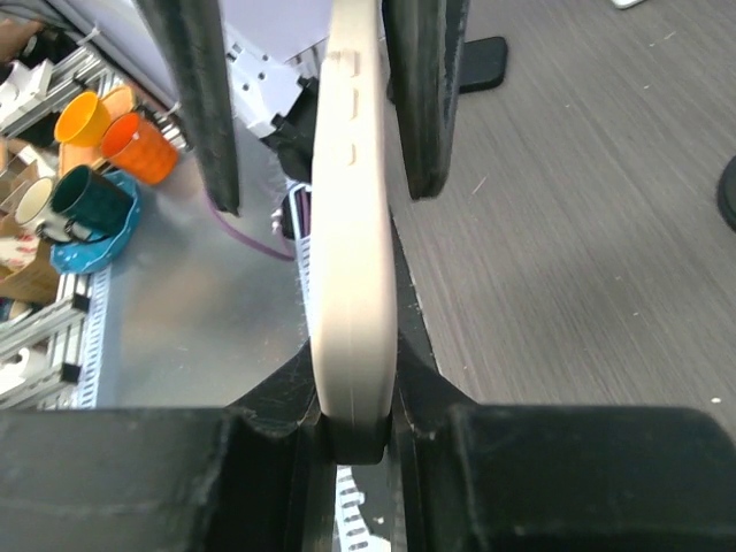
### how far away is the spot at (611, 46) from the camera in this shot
47.9 centimetres

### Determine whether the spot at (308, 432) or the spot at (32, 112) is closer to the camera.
The spot at (308, 432)

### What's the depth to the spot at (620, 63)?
46.5 centimetres

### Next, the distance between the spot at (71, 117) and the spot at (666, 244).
98.1 centimetres

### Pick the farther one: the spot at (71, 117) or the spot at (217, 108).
The spot at (71, 117)

